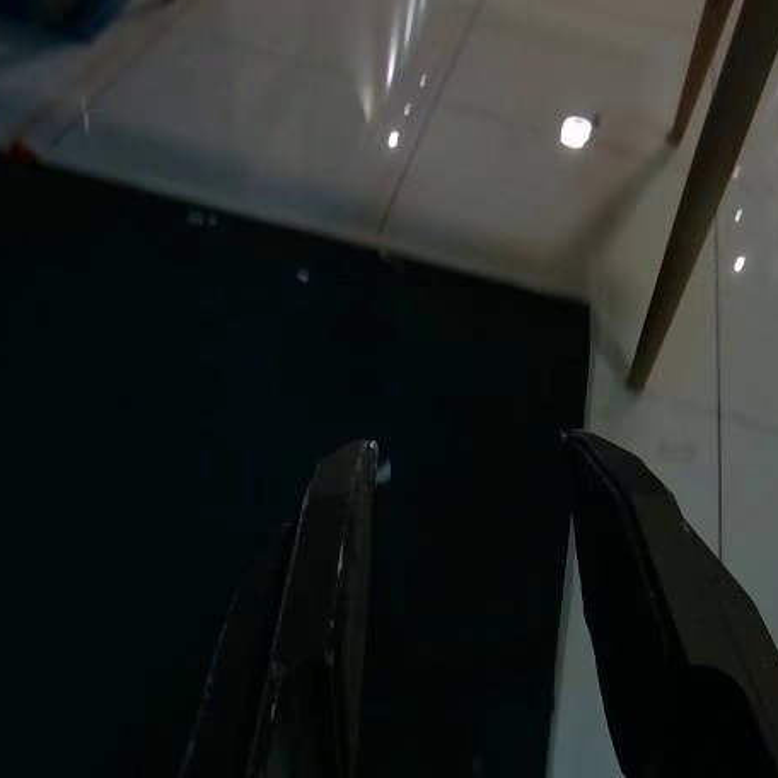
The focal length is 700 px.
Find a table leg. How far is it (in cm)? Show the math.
Pixel: (717, 149)
Edges: (692, 163), (730, 177)
Span in the image = sqrt((730 - 692)^2 + (177 - 163)^2) = 40 px
Physical span ≈ 4.5 cm
Distance from the camera = focal length * physical span / span in the image = 700 * 4.5 / 40 = 78.8 cm
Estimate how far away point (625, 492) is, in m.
0.084
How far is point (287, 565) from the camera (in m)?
0.080
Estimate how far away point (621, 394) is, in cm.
100.4
